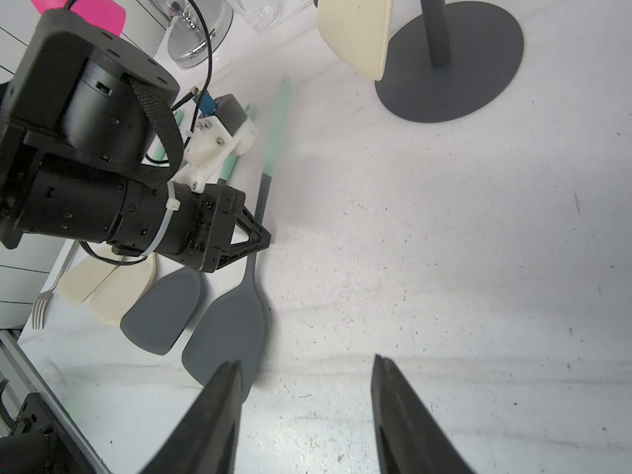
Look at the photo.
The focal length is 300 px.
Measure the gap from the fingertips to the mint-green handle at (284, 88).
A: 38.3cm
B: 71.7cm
A
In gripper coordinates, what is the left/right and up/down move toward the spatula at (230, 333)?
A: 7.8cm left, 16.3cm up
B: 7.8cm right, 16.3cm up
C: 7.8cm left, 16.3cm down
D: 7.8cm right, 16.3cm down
C
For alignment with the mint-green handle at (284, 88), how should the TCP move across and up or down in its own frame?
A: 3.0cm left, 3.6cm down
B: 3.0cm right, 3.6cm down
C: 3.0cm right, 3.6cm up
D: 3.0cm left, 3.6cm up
D
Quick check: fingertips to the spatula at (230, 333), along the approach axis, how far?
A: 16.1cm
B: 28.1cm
A
